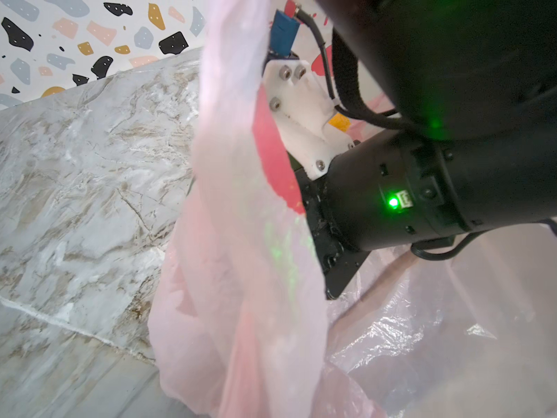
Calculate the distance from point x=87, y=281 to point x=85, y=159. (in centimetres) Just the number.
19.2
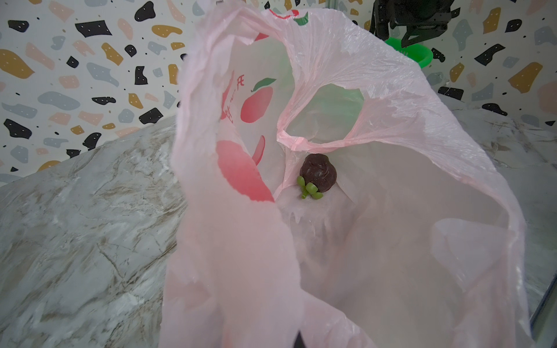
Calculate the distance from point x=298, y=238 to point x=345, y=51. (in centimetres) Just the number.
22.4
